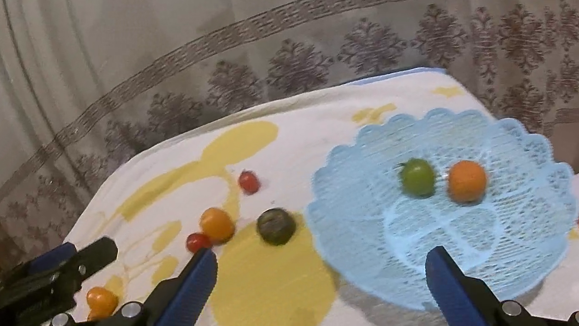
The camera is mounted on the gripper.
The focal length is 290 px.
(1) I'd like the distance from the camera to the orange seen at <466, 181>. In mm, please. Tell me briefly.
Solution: From the lens, the orange seen at <466, 181> is about 222 millimetres away.
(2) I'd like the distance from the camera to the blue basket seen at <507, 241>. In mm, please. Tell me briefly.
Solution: From the lens, the blue basket seen at <507, 241> is about 189 millimetres away.
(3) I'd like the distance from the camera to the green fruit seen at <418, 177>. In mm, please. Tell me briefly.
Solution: From the lens, the green fruit seen at <418, 177> is about 249 millimetres away.
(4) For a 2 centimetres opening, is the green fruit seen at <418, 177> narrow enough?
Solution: no
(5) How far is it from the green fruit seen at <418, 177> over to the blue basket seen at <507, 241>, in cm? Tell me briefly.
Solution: The green fruit seen at <418, 177> and the blue basket seen at <507, 241> are 10.0 centimetres apart.
